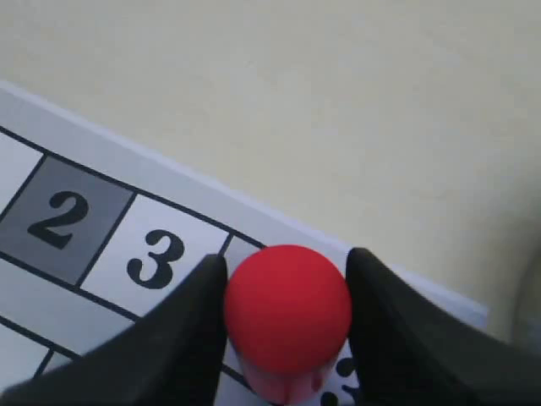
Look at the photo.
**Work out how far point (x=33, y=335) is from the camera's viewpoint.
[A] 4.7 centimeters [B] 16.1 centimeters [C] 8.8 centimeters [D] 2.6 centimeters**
B

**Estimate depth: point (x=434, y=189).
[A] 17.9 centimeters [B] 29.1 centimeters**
A

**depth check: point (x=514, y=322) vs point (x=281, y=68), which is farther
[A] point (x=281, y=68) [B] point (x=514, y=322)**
A

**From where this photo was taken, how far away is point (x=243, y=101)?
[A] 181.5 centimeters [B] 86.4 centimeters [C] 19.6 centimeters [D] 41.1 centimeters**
C

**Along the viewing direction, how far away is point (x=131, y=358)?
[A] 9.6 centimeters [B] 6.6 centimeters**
B

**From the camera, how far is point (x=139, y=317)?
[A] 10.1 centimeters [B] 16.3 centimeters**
B

